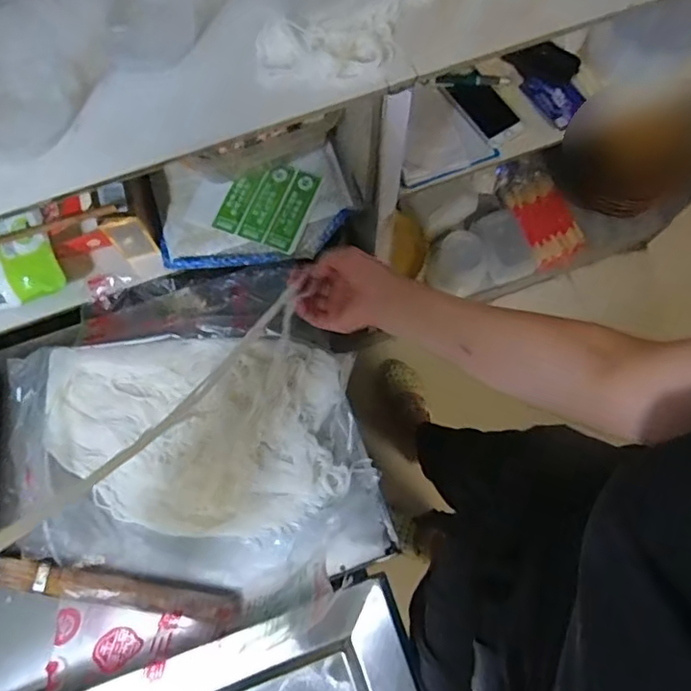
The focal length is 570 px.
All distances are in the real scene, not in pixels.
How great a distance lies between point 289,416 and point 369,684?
0.290m

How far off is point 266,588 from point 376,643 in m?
0.146

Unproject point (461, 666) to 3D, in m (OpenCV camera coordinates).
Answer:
(0.091, 0.253, 0.448)

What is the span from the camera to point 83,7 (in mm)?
522

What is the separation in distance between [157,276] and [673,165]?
3.360ft

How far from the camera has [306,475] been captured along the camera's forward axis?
0.673 meters

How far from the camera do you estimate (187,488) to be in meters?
0.650

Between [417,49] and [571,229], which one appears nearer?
[417,49]

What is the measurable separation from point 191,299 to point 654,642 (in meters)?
0.641

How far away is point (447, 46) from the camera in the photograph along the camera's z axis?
55.0 centimetres

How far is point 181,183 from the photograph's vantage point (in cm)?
75.7

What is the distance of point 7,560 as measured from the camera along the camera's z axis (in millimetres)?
624

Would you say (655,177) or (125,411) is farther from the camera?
(655,177)

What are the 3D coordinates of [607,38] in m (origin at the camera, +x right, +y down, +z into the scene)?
(0.324, -0.379, 0.701)

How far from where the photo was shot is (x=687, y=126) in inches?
39.89

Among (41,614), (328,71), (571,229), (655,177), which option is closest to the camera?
(328,71)

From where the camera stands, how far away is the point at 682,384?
33.4 cm

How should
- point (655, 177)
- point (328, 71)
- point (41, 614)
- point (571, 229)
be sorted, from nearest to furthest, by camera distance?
1. point (328, 71)
2. point (41, 614)
3. point (655, 177)
4. point (571, 229)

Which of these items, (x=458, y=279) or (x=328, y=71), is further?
(x=458, y=279)

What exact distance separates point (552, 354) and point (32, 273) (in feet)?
1.963

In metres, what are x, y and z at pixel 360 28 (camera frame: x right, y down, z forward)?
(0.014, -0.306, 0.548)

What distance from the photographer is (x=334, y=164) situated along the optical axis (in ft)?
2.527

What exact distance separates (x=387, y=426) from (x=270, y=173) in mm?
769
